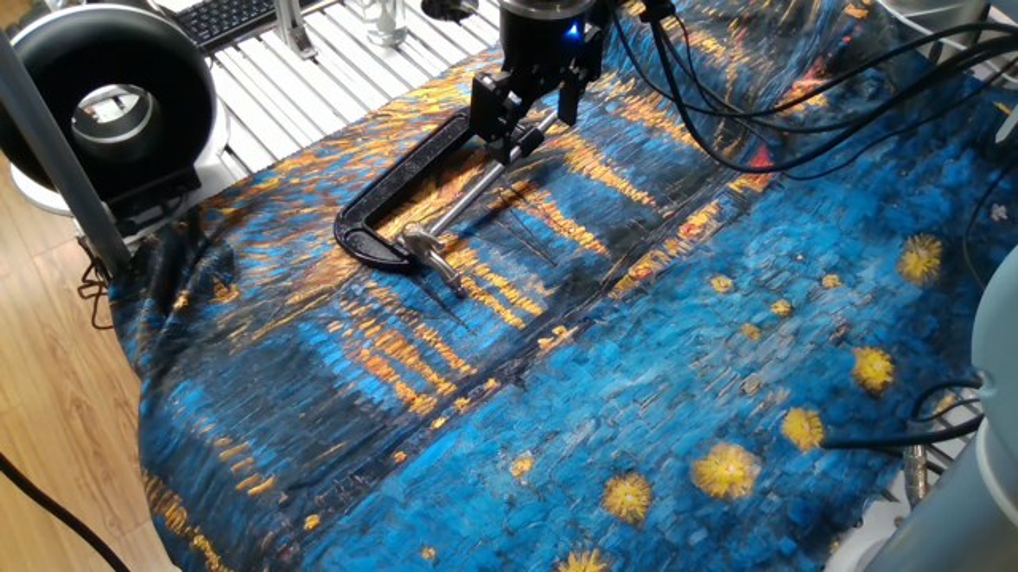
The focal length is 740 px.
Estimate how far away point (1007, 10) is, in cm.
36.3
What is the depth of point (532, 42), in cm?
62.3
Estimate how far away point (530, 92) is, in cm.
66.9
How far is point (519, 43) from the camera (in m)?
0.629
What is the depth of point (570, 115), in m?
0.755
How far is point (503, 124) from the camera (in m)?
0.683
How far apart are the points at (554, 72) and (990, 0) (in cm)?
37.6
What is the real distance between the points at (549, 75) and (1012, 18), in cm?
38.6
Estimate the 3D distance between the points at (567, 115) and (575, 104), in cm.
2.1
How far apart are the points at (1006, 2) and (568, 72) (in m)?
0.382
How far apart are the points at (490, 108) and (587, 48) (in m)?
0.123
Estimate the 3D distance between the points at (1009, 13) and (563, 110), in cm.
44.1
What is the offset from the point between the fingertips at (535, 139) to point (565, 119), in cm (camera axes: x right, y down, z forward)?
3.2, -2.3, 1.6
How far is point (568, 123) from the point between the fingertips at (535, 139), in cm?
4.3
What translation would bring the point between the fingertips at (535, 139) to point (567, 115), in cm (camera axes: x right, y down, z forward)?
3.3, -2.7, 1.0
